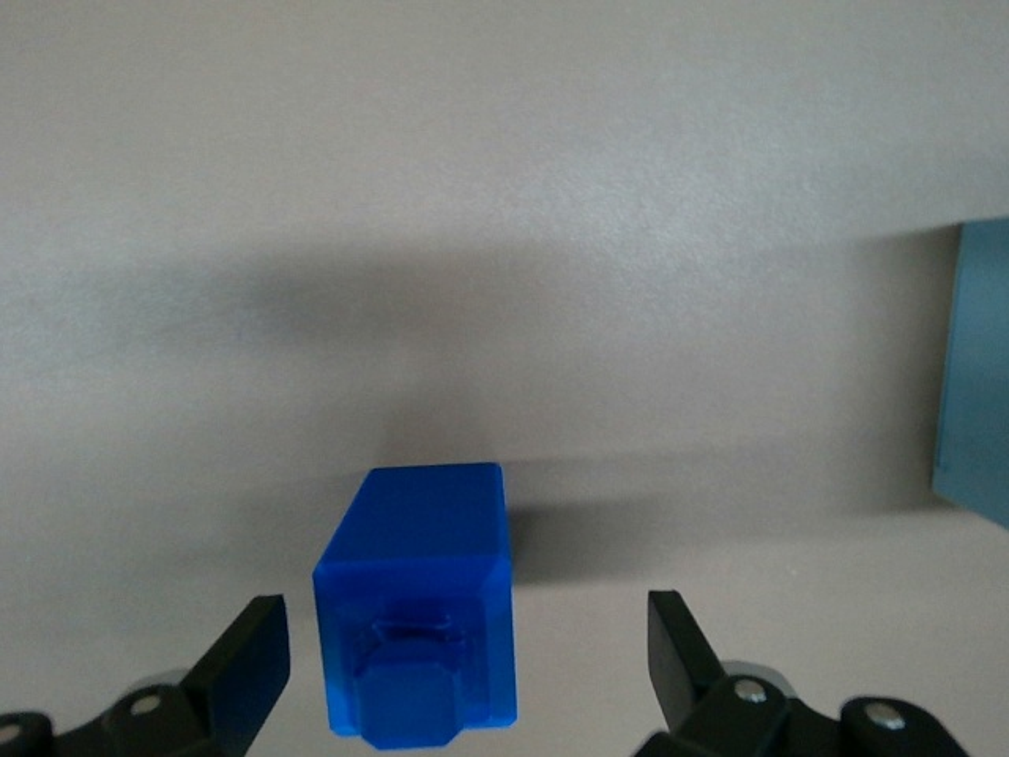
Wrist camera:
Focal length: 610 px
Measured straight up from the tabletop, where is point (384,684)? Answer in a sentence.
Its height is 8.1 centimeters.
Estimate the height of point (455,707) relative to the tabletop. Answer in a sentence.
It's 8.1 centimeters up.
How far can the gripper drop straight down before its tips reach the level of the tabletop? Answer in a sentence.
The drop is 5.4 centimeters.
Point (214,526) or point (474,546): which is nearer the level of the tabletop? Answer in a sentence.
It's point (214,526).
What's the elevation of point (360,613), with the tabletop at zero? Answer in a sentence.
It's 7.0 centimeters up.
